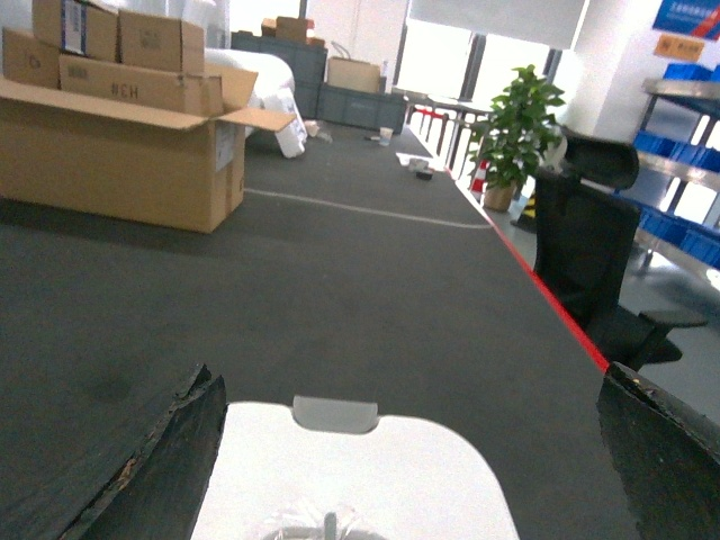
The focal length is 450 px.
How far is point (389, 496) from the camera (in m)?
0.286
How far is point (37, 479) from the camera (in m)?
0.421
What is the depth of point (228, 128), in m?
1.005
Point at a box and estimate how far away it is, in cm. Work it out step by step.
Position in the image: (79, 27)
Edge pixels: (34, 30), (117, 30)
Apparent span = 117 - 34 = 83 px
Physical span: about 15.6 cm
Depth = focal length * physical span / apparent span = 450 * 15.6 / 83 = 84.6 cm
